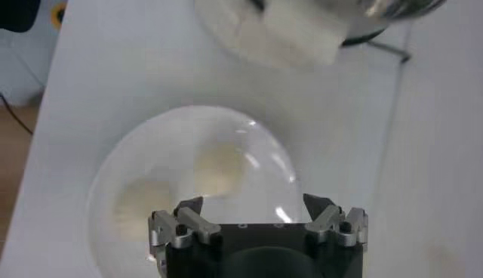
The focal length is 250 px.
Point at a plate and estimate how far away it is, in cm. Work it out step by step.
Pixel: (106, 189)
Endpoints: (87, 222), (284, 149)
Span in pixels = sqrt((284 - 87)**2 + (222 - 149)**2) = 210 px
Physical span ~ 30.0 cm
Depth = focal length * physical span / span in pixels = 250 * 30.0 / 210 = 35.7 cm
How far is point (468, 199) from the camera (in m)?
0.594
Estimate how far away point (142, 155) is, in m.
0.354
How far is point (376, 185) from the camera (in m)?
0.512
